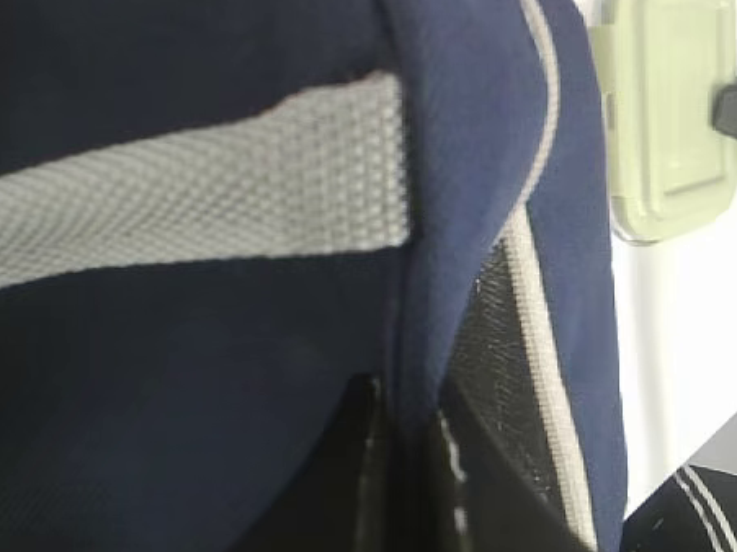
### How far is the grey strap @ (x=165, y=191) from where the picture was taken?
9.2 centimetres.

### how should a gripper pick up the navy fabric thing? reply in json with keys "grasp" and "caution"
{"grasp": "pinch a fold of the fabric or the webbing and lift slowly", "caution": "the cloth is soft and can sag or slip, so keep a firm hold"}

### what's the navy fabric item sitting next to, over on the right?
it's next to a pale green plastic case.

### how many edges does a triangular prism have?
nine

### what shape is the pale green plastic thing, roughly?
rectangle with rounded corners

